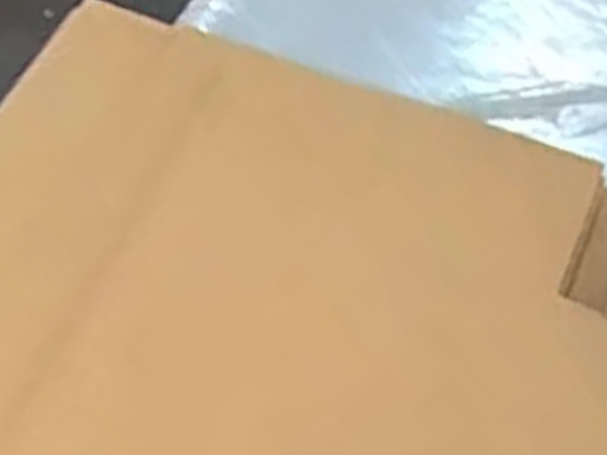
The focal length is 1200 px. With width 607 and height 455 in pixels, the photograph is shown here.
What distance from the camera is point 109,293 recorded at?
0.572 metres

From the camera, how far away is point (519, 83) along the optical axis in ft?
2.558

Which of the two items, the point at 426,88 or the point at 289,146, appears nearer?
the point at 289,146

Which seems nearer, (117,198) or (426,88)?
(117,198)

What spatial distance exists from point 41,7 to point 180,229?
4.140 feet

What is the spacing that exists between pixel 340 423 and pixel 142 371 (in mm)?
94

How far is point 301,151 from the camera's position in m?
0.573

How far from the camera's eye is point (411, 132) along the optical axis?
22.64 inches

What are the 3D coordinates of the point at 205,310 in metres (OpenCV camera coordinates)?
(-0.045, 0.038, 0.559)

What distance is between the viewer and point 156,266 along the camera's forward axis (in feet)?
1.871

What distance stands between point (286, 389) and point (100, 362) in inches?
3.46

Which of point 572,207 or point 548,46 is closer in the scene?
point 572,207

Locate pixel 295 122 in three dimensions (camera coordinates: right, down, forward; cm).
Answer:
(-0.4, -5.0, 57.7)

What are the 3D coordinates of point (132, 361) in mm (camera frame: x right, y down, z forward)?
(-78, 61, 554)

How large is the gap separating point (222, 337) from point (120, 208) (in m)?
0.086

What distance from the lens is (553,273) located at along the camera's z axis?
1.843 ft

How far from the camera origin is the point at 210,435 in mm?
533

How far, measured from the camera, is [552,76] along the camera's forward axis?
0.783 metres

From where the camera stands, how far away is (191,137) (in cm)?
58.7

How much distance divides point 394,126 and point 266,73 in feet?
0.235
